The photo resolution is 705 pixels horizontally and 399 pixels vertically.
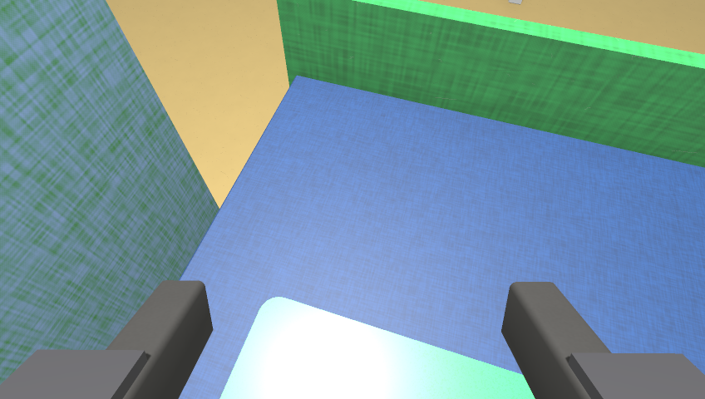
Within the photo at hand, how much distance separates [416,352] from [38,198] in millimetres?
460

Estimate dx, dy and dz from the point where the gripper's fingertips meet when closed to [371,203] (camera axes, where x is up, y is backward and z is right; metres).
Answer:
(0.029, -0.233, 0.016)

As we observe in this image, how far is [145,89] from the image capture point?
0.552 m

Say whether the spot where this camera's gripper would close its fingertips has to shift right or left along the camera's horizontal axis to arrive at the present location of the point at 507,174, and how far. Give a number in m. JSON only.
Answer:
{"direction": "right", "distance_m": 0.152}

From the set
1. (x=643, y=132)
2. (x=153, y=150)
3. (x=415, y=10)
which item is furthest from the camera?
(x=153, y=150)

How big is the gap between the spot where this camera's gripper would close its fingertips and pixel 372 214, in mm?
228

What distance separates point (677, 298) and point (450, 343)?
0.197 metres

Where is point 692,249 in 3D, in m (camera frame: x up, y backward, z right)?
(-0.044, -0.328, 0.300)

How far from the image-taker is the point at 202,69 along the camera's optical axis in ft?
5.004

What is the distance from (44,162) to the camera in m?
0.431

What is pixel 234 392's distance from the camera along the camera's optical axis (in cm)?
25.9

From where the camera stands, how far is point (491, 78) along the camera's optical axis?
0.365 metres

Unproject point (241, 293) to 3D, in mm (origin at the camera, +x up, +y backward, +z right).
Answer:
(-75, -297, -89)

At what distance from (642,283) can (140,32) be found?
1.960 m

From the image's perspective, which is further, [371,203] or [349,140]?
[349,140]

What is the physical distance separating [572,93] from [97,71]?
546mm

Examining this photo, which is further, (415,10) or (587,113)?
(587,113)

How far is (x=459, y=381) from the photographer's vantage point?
0.266 m

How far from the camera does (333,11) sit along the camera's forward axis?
1.165ft

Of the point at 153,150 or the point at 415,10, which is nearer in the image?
the point at 415,10

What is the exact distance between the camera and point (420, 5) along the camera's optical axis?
0.339m

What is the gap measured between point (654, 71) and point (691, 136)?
0.092 metres

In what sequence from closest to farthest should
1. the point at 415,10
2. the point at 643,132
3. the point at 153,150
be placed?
the point at 415,10 < the point at 643,132 < the point at 153,150

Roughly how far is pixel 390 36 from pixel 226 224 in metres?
0.236

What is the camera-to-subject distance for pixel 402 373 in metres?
0.268

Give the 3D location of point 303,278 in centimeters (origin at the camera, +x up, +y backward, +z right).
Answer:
(-6.5, -30.4, -4.1)
